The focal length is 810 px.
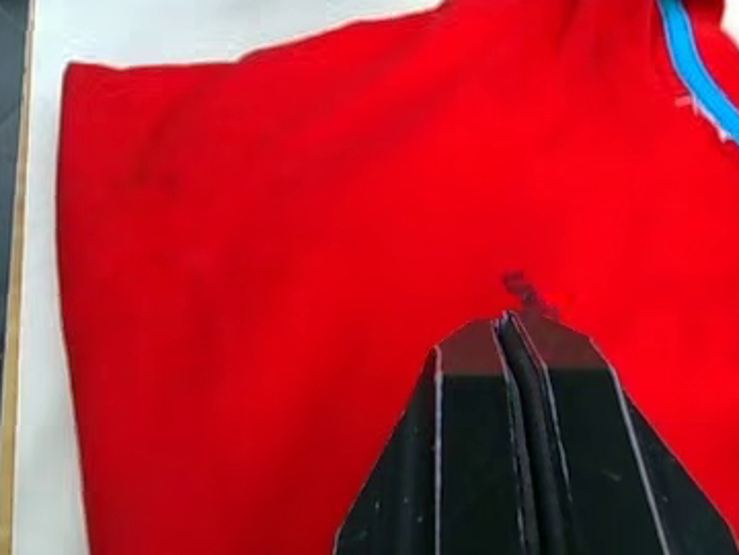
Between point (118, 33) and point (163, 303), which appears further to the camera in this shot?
point (118, 33)

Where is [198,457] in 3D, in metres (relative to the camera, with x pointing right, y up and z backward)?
(-0.037, -0.039, -0.181)

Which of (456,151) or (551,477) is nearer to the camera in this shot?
(551,477)

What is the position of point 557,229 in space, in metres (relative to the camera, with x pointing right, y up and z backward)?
(0.051, 0.013, -0.214)

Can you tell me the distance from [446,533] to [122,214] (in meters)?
0.183

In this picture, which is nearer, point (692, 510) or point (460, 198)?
point (692, 510)

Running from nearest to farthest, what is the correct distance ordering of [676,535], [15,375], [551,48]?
[676,535] → [15,375] → [551,48]

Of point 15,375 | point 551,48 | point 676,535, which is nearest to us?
point 676,535

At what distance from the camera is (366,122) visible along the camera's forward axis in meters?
0.248

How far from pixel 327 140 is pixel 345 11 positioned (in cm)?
7.4

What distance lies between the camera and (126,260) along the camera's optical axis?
21.6 centimetres

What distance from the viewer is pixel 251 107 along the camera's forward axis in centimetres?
25.4

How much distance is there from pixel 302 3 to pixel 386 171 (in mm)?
100

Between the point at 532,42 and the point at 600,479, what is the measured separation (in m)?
0.226

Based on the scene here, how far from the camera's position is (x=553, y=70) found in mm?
256

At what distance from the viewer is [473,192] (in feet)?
0.741

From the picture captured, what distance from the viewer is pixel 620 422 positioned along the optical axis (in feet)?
0.229

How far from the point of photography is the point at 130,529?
0.170 meters

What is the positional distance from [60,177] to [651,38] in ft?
0.618

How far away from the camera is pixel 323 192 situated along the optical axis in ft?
0.753

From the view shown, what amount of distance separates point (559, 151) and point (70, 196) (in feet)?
0.452

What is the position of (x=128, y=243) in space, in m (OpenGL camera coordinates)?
(-0.063, 0.009, -0.219)

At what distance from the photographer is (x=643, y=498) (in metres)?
0.063
